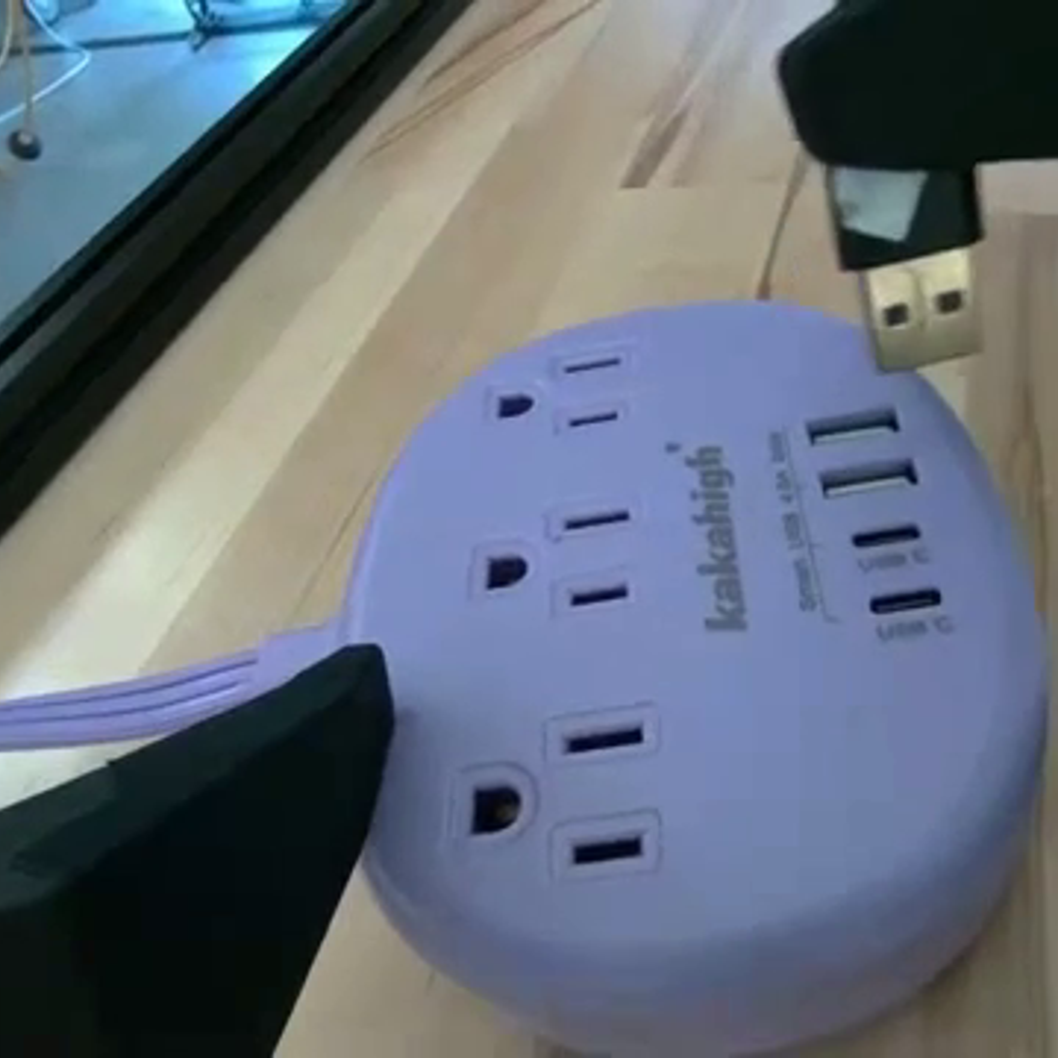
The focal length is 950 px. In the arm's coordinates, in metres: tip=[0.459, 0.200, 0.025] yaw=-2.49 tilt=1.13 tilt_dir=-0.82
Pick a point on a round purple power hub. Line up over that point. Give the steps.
Round purple power hub: pixel (695, 606)
Going straight down, the gripper lands at: (754, 705)
Offset right in the picture ≈ -0.005 m
Offset up in the picture ≈ 0.006 m
Picture right, in the arm's axes = (cos(yaw), sin(yaw)) = (cos(-2.49), sin(-2.49)) = (-0.795, -0.606)
Picture up, in the arm's axes = (-sin(yaw), cos(yaw)) = (0.606, -0.795)
Move = offset right × picture right + offset up × picture up = -0.005 × (-0.795, -0.606) + 0.006 × (0.606, -0.795) = (0.008, -0.002) m
Target = tip + move = (0.459, 0.200) + (0.008, -0.002) = (0.467, 0.198) m
Distance to move = √(0.008² + (-0.002)²) = 0.008 m
Lined up before the move (within 0.02 m)? 0.008 < 0.02, so yes
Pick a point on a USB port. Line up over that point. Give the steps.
USB port: pixel (877, 474)
Going straight down, the gripper lands at: (754, 705)
Offset right in the picture ≈ 0.018 m
Offset up in the picture ≈ 0.025 m
Picture right, in the arm's axes = (cos(yaw), sin(yaw)) = (cos(-2.49), sin(-2.49)) = (-0.795, -0.606)
Picture up, in the arm's axes = (-sin(yaw), cos(yaw)) = (0.606, -0.795)
Move = offset right × picture right + offset up × picture up = 0.018 × (-0.795, -0.606) + 0.025 × (0.606, -0.795) = (0.001, -0.031) m
Target = tip + move = (0.459, 0.200) + (0.001, -0.031) = (0.460, 0.169) m
Distance to move = √(0.001² + (-0.031)²) = 0.031 m
Lined up before the move (within 0.02 m)? 0.031 ≥ 0.02, so no
